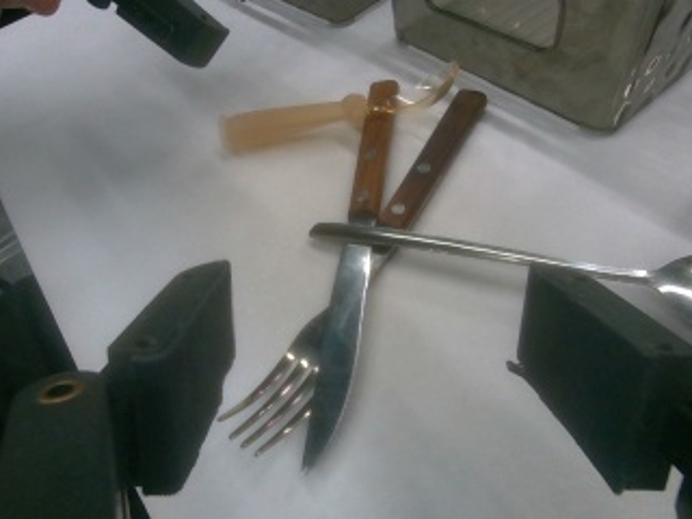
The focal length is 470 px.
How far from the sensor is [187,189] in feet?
0.827

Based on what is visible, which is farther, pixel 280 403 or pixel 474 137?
pixel 474 137

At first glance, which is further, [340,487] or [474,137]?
[474,137]

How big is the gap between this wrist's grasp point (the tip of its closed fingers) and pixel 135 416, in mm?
61

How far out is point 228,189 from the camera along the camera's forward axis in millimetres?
247

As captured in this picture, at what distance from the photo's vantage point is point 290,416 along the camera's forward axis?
17.0cm

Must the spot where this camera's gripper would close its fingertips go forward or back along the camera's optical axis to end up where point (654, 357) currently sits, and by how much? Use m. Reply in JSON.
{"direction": "back", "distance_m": 0.047}

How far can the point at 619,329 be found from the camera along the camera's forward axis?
0.072 m

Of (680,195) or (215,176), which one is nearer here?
(680,195)

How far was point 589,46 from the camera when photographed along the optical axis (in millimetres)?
197

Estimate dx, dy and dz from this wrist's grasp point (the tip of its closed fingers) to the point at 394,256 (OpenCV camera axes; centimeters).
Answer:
(1.5, -0.8, 9.1)

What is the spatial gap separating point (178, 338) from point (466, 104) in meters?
0.209

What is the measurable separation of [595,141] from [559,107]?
24mm

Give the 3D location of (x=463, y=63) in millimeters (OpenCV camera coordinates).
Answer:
(66, -110, 264)

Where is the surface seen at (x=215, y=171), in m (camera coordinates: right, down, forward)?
(-0.072, -0.048, 0.257)

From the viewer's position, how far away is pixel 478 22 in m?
0.237

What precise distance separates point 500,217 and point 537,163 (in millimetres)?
37

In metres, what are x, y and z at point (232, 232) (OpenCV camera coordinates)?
(-0.055, -0.013, 0.228)

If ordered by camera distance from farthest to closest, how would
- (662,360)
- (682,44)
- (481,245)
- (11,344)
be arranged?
(11,344)
(682,44)
(481,245)
(662,360)

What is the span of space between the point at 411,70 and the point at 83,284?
21.5 cm

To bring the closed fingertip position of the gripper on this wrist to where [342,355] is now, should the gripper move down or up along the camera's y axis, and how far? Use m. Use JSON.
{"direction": "down", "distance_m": 0.029}

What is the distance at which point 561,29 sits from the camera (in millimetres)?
202

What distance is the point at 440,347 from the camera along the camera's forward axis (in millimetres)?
177

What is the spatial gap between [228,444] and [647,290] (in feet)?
0.540

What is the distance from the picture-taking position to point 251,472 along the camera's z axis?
0.531 ft

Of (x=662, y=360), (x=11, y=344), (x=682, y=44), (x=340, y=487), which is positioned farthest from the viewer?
(x=11, y=344)

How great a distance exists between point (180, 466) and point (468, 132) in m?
0.212
